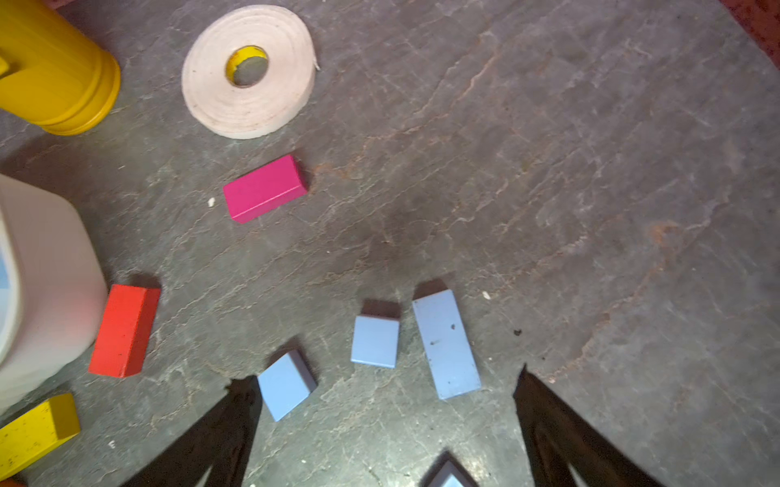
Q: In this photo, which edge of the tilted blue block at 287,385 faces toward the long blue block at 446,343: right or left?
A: right
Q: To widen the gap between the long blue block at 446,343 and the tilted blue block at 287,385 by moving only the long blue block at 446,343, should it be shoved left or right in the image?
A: right
